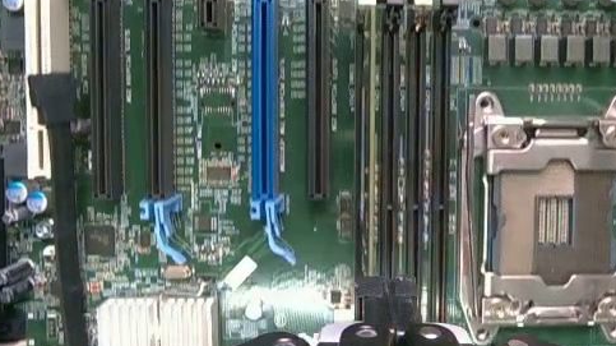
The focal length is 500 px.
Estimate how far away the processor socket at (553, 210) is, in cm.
20.4
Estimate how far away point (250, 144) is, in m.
0.200
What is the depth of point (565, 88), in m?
0.203
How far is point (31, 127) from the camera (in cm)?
18.2
